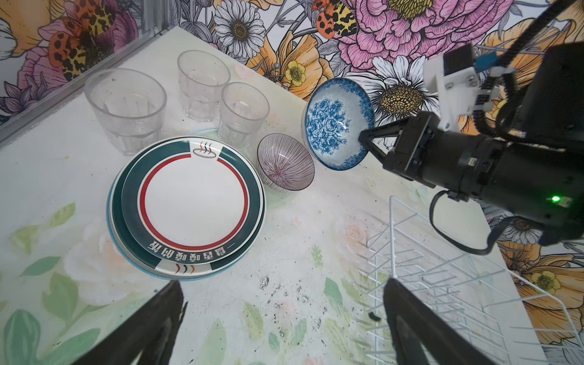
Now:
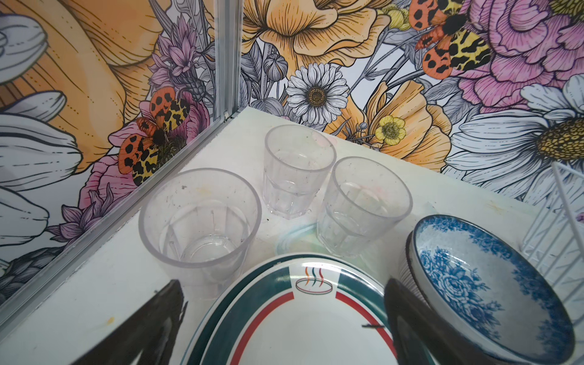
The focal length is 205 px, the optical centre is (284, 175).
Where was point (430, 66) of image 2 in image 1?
[321, 26]
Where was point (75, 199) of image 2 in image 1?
[14, 78]
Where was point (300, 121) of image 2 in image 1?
[227, 51]
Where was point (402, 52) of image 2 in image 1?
[303, 9]
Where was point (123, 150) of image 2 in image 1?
[52, 44]
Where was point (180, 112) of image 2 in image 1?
[105, 18]
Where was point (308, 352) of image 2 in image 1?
[194, 180]
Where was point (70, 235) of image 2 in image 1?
[13, 109]
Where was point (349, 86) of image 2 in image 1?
[266, 28]
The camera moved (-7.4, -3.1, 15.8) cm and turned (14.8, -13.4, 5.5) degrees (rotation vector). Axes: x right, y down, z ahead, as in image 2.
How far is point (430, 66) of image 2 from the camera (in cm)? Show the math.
Match in image 1: (321, 26)
Lens distortion: small, but non-square pixels can throw off triangulation
Estimated depth: about 34.9 cm
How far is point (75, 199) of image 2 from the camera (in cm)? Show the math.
Match in image 1: (14, 78)
Lens distortion: small, but non-square pixels can throw off triangulation
Estimated depth: about 22.9 cm
